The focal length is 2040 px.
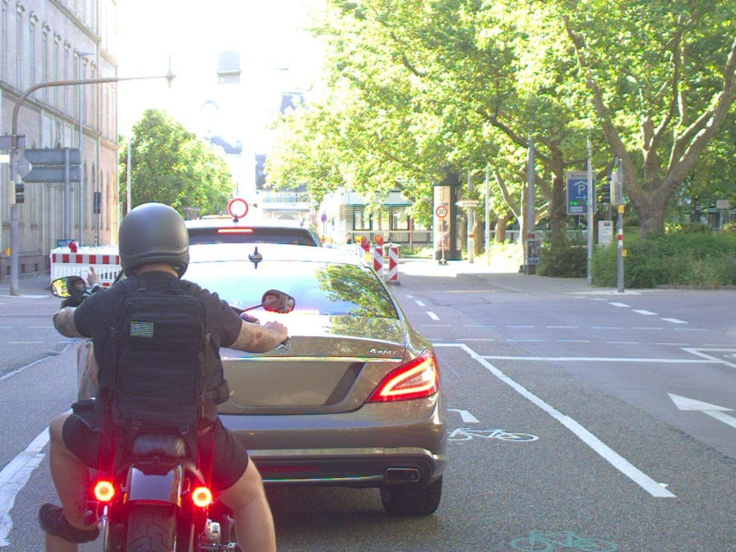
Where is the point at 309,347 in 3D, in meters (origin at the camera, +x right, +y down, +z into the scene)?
(-0.28, 0.34, 9.69)

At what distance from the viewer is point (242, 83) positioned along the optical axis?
170ft

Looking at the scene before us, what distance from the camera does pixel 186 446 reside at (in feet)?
23.2

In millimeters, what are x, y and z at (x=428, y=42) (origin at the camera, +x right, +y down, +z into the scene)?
(2228, -8489, 74899)

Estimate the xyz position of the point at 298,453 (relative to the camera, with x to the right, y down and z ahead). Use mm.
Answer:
(-327, 829, 9572)

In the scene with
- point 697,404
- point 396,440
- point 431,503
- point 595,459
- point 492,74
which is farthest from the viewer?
point 492,74

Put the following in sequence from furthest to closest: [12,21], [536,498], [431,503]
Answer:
1. [12,21]
2. [536,498]
3. [431,503]

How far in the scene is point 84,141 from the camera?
77282 mm

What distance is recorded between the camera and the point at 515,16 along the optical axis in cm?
5995

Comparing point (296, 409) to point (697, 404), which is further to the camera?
point (697, 404)

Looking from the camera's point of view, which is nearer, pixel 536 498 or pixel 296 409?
pixel 296 409

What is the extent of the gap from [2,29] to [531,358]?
1503 inches

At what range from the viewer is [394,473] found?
9666mm

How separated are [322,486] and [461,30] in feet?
201

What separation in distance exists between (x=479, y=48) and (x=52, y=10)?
47.5ft

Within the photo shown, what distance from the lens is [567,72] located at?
194ft

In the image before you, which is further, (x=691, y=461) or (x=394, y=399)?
(x=691, y=461)

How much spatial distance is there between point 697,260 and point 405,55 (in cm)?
2429

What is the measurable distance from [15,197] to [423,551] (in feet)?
171

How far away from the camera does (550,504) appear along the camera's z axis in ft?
37.6

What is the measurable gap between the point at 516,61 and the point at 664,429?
5430 centimetres

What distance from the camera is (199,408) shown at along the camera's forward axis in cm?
706

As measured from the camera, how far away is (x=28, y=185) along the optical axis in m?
63.3
